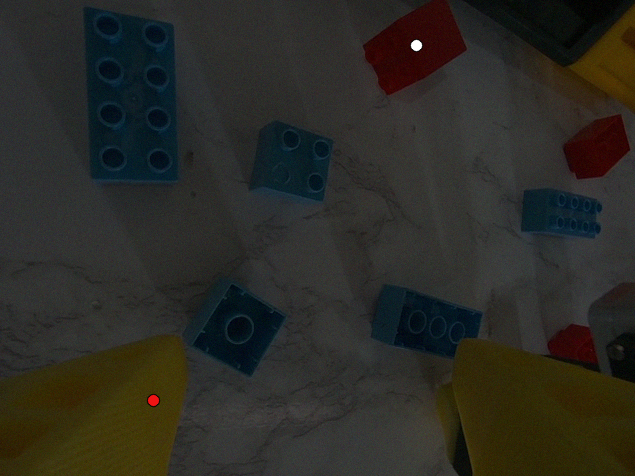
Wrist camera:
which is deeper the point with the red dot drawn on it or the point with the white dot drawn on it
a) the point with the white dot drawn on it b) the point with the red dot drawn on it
a
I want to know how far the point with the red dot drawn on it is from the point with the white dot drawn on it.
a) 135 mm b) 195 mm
b
